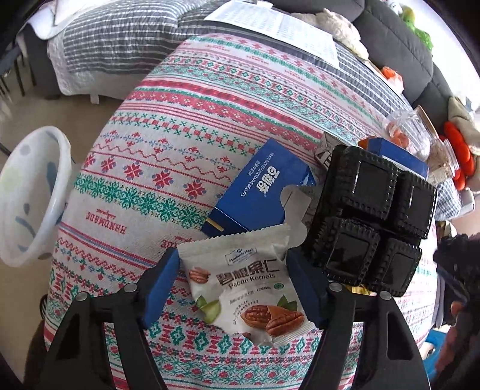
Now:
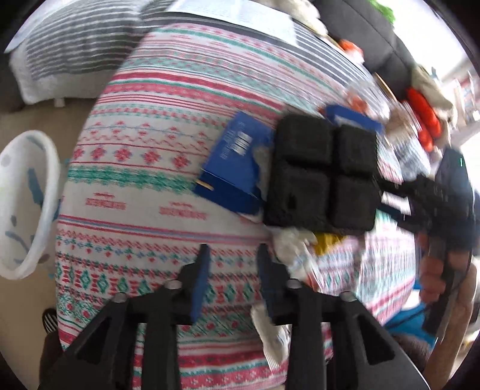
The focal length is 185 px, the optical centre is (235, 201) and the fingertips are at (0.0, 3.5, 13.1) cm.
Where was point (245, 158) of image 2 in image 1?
[266, 197]
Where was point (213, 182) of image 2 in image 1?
[222, 222]
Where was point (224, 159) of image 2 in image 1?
[241, 195]
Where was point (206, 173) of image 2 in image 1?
[216, 210]
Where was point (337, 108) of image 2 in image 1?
[383, 142]
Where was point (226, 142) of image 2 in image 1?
[249, 173]
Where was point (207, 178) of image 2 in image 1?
[216, 216]
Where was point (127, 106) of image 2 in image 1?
[147, 117]
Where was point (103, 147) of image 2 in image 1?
[113, 159]
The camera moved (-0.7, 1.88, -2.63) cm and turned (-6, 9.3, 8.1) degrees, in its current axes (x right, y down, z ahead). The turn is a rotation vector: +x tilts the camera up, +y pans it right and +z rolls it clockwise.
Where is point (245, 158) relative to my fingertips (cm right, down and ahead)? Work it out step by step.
In image 1: (266, 197)
Lens distortion: small
Without the rotation = (266, 197) rotated by (6, -9.3, -8.1) degrees = (234, 176)
Disparity in y = 176 - 158 = 18 px
Pixels from centre = 176 - 201 = -25 px
Depth = (focal length * move down - pixels from centre * move ahead) / disparity = (185 * 1.88 - (-25) * (-2.63)) / 18 = (347.8 - 65.75) / 18 = 282.05 / 18 = 15.7 cm
Right of the camera = (x - centre x) * depth / focal length = (245 - 235) * 15.7 / 185 = 0.8 cm
Down from the camera = (y - centre y) * depth / focal length = (158 - 201) * 15.7 / 185 = -3.6 cm
Offset = (right, down, depth) - fingertips = (0.8, -3.6, 15.7) - (0.0, 3.5, 13.1) = (0.8, -7.1, 2.6) cm
Would closing now pinch that exact spot? no
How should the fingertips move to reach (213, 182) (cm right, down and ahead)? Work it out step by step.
In image 1: (222, 222)
Lens distortion: small
Without the rotation = (222, 222) rotated by (6, -9.3, -8.1) degrees = (193, 207)
Disparity in y = 207 - 182 = 25 px
Pixels from centre = 207 - 201 = 6 px
Depth = (focal length * move down - pixels from centre * move ahead) / disparity = (185 * 1.88 - 6 * (-2.63)) / 25 = (347.8 - (-15.78)) / 25 = 363.58 / 25 = 14.5 cm
Right of the camera = (x - centre x) * depth / focal length = (213 - 235) * 14.5 / 185 = -1.7 cm
Down from the camera = (y - centre y) * depth / focal length = (182 - 201) * 14.5 / 185 = -1.5 cm
Offset = (right, down, depth) - fingertips = (-1.7, -1.5, 14.5) - (0.0, 3.5, 13.1) = (-1.7, -5.0, 1.4) cm
Would closing now pinch that exact spot? no
